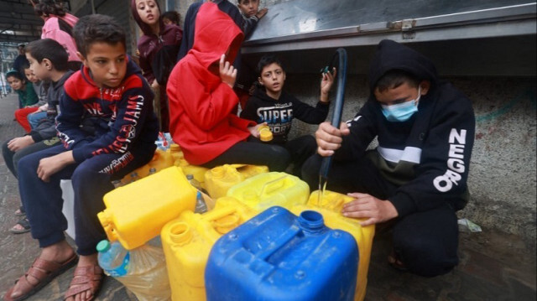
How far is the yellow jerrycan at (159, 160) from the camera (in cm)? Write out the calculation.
Opposite edges: (148, 164), (173, 164)
Real size: about 23.1 cm
Apparent size = 173 - 148 = 25 px
Focal length: about 260 px
Distance from the camera = focal length * real size / apparent size = 260 * 23.1 / 25 = 240.2 cm
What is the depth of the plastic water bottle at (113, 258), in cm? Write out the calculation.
Opposite edges: (113, 242), (113, 277)
Real size: about 18.4 cm
Apparent size = 277 - 242 = 35 px
Distance from the camera = focal length * real size / apparent size = 260 * 18.4 / 35 = 136.7 cm
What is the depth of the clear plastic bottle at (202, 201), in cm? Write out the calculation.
Opposite edges: (201, 191), (199, 213)
Real size: about 14.6 cm
Apparent size = sqrt((201 - 199)^2 + (213 - 191)^2) = 22 px
Distance from the camera = focal length * real size / apparent size = 260 * 14.6 / 22 = 172.5 cm
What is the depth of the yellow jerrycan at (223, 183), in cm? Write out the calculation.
Opposite edges: (203, 178), (243, 178)
Real size: about 31.0 cm
Apparent size = 243 - 203 = 40 px
Distance from the camera = focal length * real size / apparent size = 260 * 31.0 / 40 = 201.5 cm
